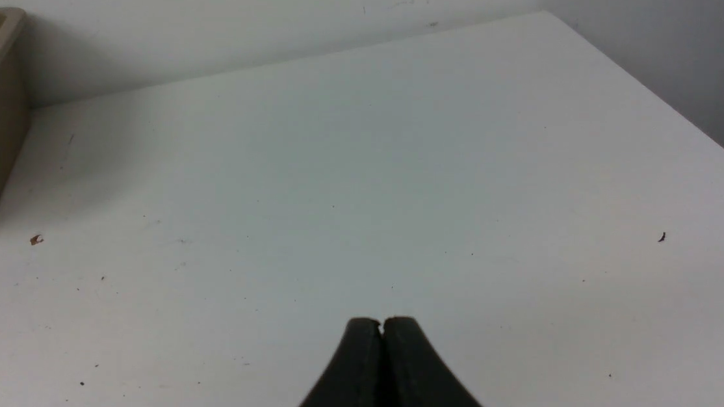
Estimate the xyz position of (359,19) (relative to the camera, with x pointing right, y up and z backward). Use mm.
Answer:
(-2, 179, -578)

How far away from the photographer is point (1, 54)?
0.43 metres

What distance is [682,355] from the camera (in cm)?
27.3

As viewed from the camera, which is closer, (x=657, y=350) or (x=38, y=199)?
(x=657, y=350)

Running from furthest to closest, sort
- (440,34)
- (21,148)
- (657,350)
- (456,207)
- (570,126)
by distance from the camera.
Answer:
(440,34), (21,148), (570,126), (456,207), (657,350)

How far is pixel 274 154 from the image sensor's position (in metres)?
0.45

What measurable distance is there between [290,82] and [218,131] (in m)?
0.09

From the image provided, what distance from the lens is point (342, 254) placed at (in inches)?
13.91

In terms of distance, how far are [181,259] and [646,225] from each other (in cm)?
28.0

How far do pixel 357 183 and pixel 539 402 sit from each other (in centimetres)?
19.7

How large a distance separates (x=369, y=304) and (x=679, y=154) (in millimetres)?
235

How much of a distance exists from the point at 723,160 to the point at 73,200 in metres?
0.45

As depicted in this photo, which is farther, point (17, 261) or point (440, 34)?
point (440, 34)

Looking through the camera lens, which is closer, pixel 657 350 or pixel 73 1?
pixel 657 350

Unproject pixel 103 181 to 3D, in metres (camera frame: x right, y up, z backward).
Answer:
(-0.195, 0.017, -0.447)

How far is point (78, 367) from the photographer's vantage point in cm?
30.9

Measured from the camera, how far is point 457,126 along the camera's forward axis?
452 millimetres

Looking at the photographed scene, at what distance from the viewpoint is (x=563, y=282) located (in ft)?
1.04

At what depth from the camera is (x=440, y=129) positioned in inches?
17.76

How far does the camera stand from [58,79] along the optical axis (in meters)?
0.56

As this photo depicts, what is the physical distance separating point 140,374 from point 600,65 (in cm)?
42.5

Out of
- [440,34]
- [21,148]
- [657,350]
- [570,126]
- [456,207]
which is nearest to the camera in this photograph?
[657,350]

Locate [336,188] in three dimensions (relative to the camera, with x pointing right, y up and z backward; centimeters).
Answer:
(-1.7, 1.0, -40.6)
